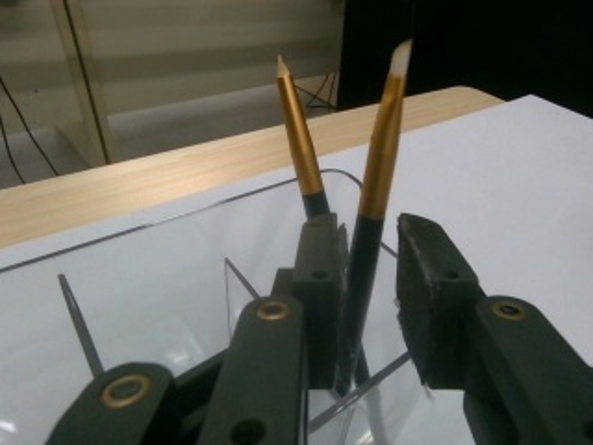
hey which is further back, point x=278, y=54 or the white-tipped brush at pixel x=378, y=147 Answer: Point x=278, y=54.
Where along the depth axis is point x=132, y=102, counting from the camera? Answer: Approx. 1.36 meters.
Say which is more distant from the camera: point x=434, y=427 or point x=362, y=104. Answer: Point x=362, y=104.
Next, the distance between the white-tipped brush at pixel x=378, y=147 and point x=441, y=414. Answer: Approx. 0.14 meters.
